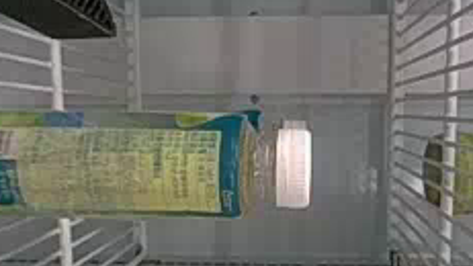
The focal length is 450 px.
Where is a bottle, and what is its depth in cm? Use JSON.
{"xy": [31, 164], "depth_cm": 21.0}
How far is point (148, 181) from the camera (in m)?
0.209
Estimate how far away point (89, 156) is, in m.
0.210
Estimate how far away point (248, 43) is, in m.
0.480
